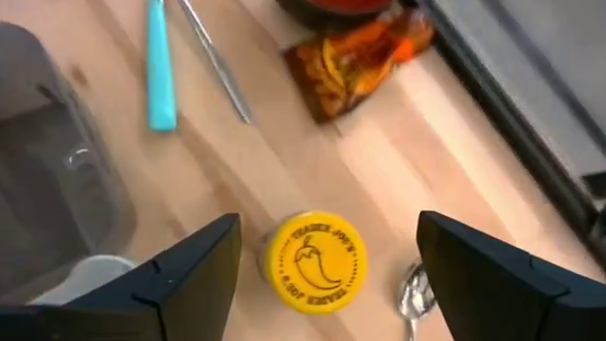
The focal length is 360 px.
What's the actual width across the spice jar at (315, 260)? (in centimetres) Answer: About 4.8 centimetres, judging by the image.
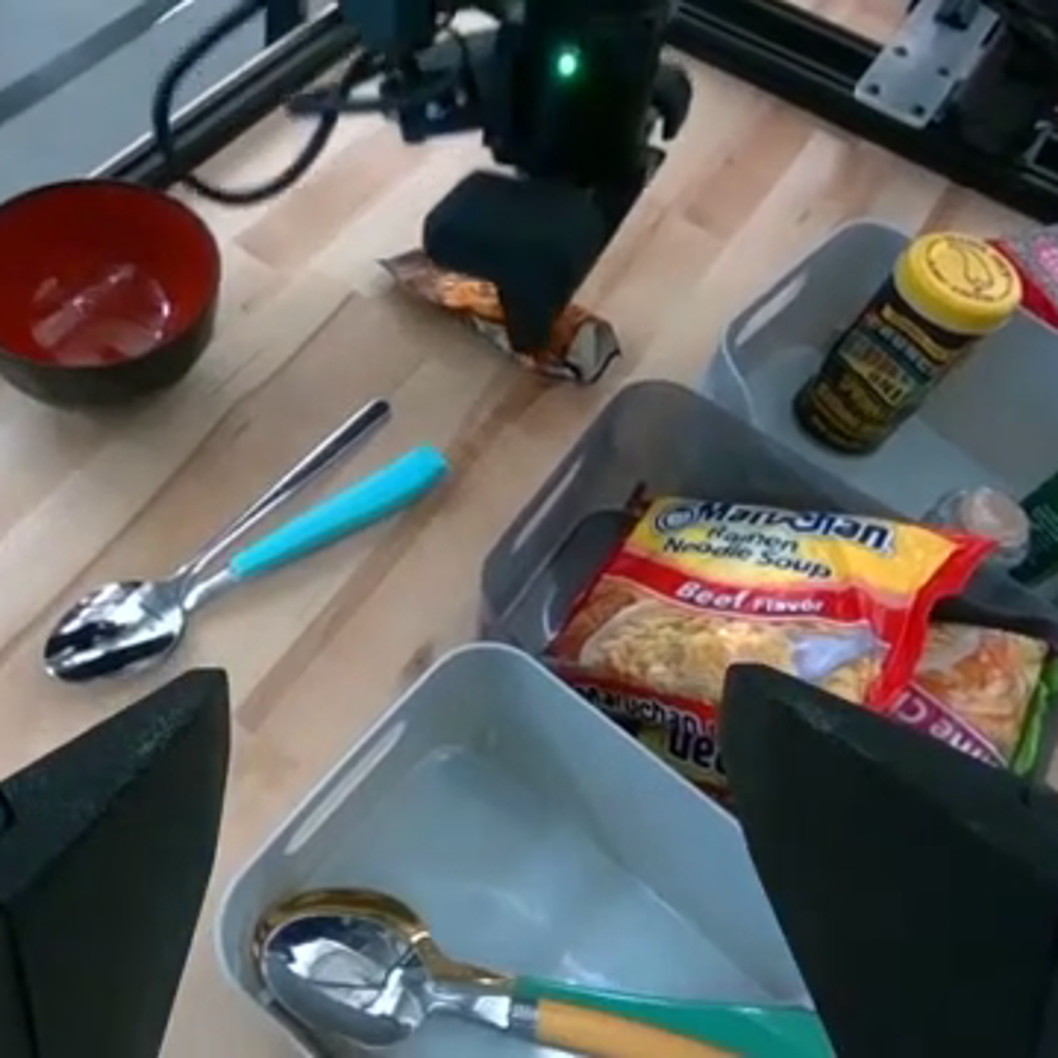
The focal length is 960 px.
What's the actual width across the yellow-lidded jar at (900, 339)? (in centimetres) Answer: About 4.6 centimetres, judging by the image.
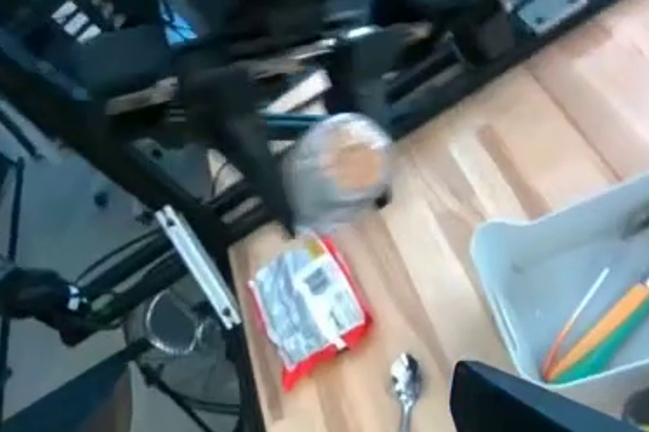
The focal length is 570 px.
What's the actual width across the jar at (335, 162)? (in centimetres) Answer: About 4.8 centimetres, judging by the image.
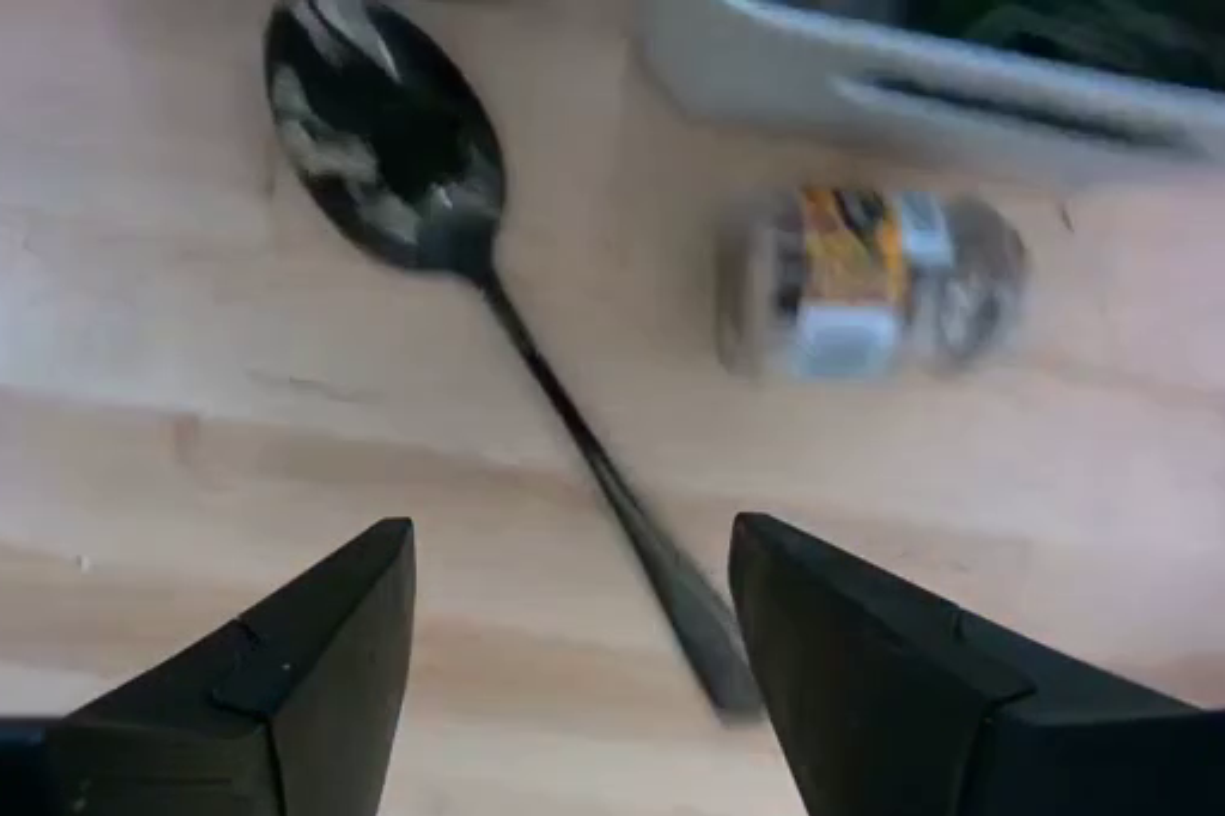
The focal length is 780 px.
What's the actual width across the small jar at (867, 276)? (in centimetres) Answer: About 3.8 centimetres, judging by the image.
